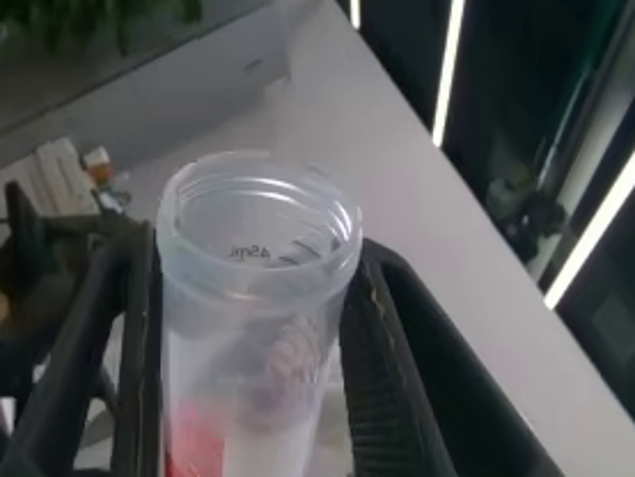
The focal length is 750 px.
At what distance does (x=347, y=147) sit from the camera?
391.2cm

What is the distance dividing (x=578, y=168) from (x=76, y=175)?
2748 mm

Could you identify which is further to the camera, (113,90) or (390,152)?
(390,152)

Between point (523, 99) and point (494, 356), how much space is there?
1.947m

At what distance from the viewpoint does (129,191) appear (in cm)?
367.0

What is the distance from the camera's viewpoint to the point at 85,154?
11.230 ft

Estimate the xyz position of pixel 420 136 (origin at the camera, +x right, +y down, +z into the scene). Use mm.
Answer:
(498, -508, 3938)

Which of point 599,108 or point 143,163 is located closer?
point 143,163

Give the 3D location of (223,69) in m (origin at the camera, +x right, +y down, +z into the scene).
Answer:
(-0.452, -0.789, 3.532)

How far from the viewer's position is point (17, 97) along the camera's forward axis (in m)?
3.149

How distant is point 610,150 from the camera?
4.575 metres

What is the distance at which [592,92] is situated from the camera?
4.036m

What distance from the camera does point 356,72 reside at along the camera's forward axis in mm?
4053

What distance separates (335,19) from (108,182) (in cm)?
157.7

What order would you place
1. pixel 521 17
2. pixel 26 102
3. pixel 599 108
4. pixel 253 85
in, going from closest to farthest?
pixel 26 102 < pixel 253 85 < pixel 599 108 < pixel 521 17

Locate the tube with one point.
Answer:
[244,397]

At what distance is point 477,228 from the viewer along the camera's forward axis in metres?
3.759

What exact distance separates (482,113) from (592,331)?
5.219 feet
